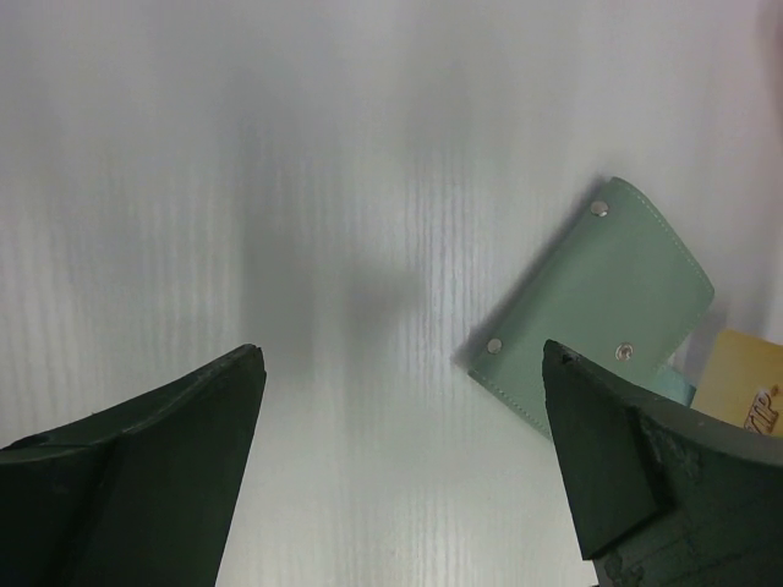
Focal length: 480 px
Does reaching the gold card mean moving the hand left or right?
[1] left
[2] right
2
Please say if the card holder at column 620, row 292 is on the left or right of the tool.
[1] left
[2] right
2
